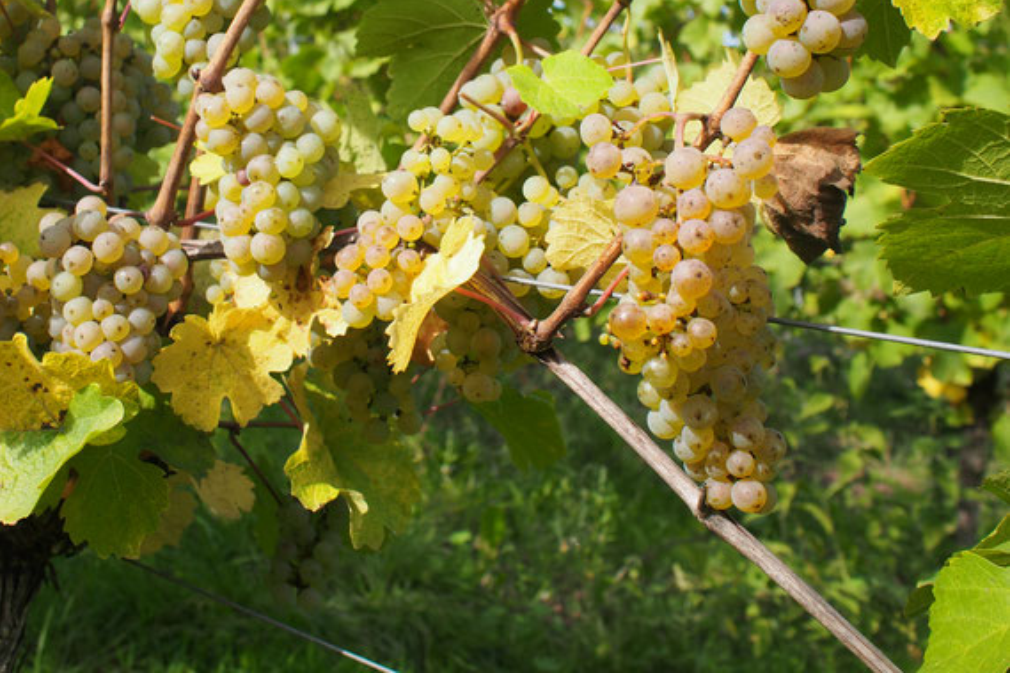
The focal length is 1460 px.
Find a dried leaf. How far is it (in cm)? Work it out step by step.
Pixel: (812, 189)
Edge pixels: (799, 256), (826, 126)
Apparent size = √((826 − 799)² + (256 − 126)²) = 133 px
Physical size ≈ 4.8 cm
Depth = focal length × physical size / apparent size = 1460 × 4.8 / 133 = 52.7 cm
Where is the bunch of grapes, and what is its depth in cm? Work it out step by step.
Pixel: (703, 311)
Edge pixels: (689, 148), (714, 506)
Apparent size = √((714 − 689)² + (506 − 148)²) = 359 px
Physical size ≈ 13.1 cm
Depth = focal length × physical size / apparent size = 1460 × 13.1 / 359 = 53.3 cm
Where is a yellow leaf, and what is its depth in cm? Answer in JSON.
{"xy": [31, 386], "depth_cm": 57.9}
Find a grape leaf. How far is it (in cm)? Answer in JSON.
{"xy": [6, 466], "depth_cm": 56.8}
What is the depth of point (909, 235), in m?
0.563
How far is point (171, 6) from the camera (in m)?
0.642
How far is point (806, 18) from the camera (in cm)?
50.8
